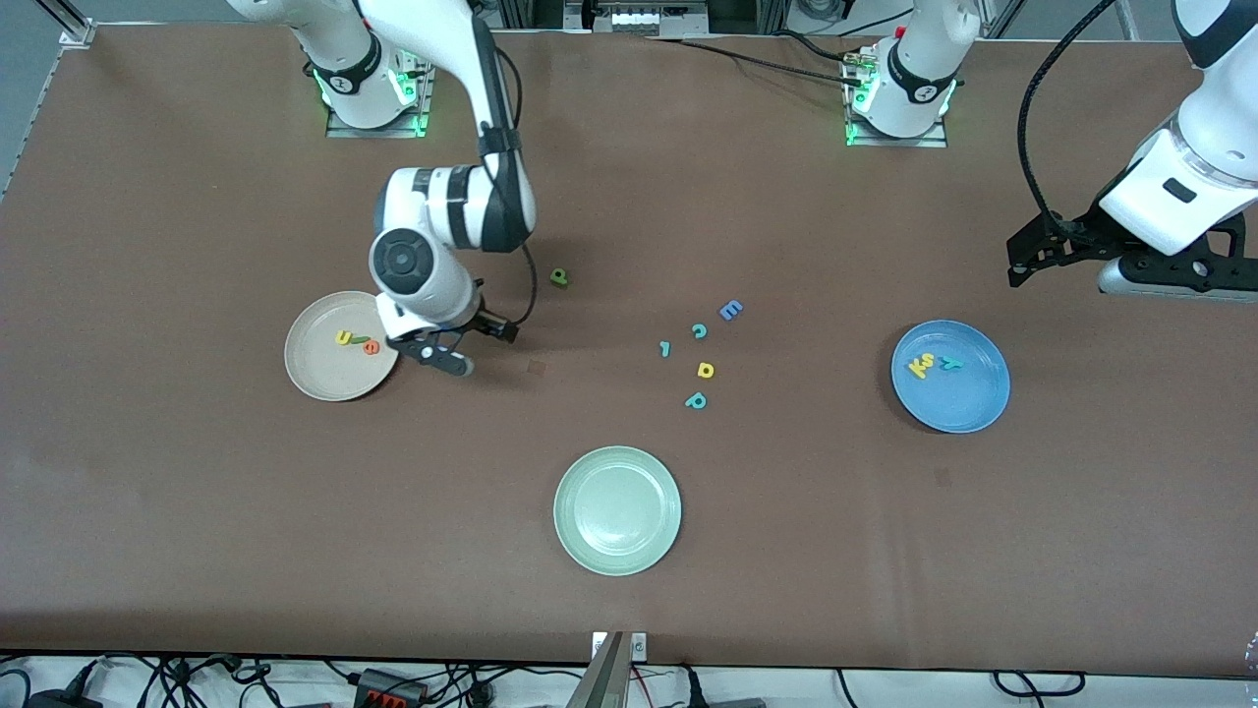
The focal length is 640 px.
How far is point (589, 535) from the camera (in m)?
1.01
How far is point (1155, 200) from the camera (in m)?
0.46
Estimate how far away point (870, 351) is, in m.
1.12
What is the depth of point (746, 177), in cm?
123.4
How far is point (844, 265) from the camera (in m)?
1.17
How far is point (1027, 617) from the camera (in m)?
0.98
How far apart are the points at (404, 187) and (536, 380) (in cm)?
45.1
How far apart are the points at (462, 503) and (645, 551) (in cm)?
30.3
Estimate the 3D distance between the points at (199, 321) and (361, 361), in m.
0.31
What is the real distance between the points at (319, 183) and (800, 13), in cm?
177.4
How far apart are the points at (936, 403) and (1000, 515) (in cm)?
20.0
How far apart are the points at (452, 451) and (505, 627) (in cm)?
28.7
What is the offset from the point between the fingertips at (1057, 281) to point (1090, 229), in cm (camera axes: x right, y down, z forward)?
-3.8, -3.5, -10.0
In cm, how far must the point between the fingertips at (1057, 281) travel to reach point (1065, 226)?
11.3
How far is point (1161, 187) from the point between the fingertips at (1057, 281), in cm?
21.4
